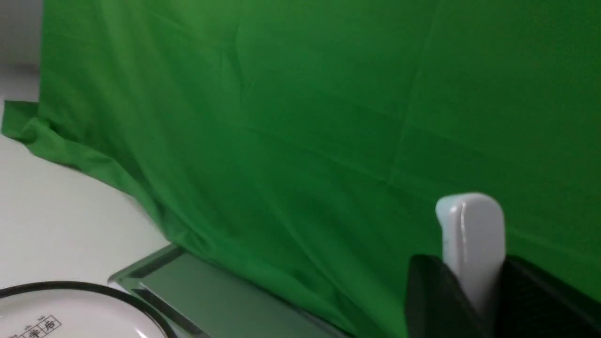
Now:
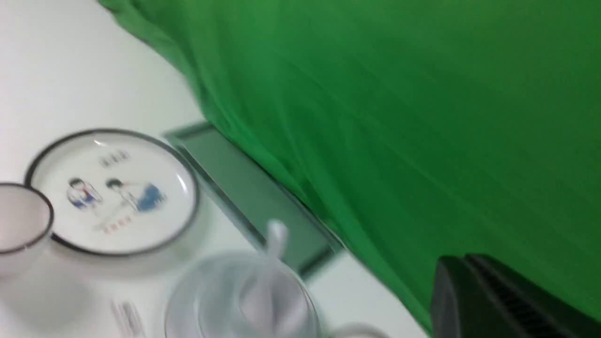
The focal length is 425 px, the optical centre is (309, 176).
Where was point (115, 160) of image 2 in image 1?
[36, 335]
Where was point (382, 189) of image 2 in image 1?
hidden
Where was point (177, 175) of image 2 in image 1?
[139, 332]
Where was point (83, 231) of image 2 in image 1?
out of view
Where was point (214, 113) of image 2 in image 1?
[180, 231]
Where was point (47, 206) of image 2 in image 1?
out of view
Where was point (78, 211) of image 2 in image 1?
out of view
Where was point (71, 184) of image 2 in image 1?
out of view
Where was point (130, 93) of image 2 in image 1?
[55, 233]
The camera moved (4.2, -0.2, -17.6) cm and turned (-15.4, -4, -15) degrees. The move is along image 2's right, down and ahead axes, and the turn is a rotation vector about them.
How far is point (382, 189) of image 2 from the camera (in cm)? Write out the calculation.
Same point in image 1: hidden, so can't triangulate
Depth by eye ≈ 53.9 cm
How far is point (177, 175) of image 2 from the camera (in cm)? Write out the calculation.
Same point in image 1: (139, 332)
Lens distortion: small
Corrected for the turn = (139, 332) rotated by (15.4, 4, 15) degrees = (162, 169)
Disparity in x = 162 − 177 = -15 px
Pixels from centre = 162 − 309 = -147 px
Depth = (focal length × move right − pixels from centre × move ahead) / disparity = (425 × 4.2 − (-147) × (-17.6)) / (-15) = (1785 − 2587.2) / (-15) = -802.2 / (-15) = 53.5 cm
